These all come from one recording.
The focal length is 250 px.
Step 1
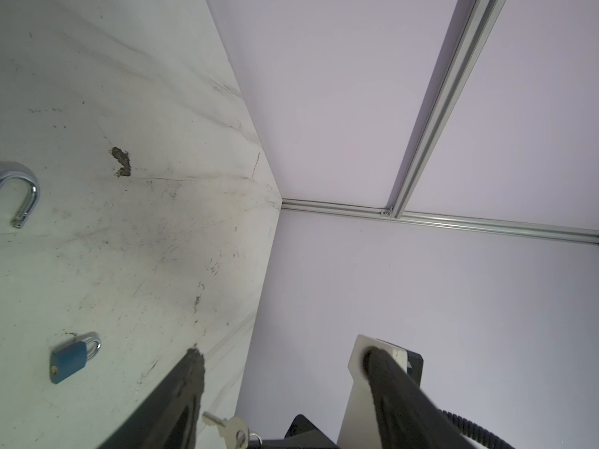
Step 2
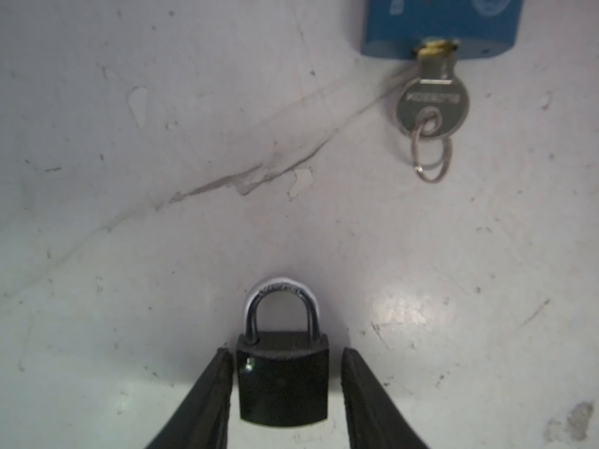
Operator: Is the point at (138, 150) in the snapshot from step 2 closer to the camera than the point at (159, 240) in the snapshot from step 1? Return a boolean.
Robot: True
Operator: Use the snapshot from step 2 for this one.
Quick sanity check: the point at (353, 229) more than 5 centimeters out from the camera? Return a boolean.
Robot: True
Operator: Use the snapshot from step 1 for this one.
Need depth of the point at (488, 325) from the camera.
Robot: 72.5 centimeters
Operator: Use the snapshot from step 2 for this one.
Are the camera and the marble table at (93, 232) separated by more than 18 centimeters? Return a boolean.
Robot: False
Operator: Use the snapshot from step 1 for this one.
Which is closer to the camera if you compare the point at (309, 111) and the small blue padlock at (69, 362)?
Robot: The small blue padlock at (69, 362)
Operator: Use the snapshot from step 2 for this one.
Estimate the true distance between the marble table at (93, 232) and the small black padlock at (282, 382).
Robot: 8.1 centimeters
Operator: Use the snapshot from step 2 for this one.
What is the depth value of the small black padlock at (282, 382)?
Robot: 8.5 centimeters
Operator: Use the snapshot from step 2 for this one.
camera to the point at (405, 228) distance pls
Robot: 8.6 centimeters
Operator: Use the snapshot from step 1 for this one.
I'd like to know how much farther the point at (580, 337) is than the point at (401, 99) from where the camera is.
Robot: 19.9 centimeters
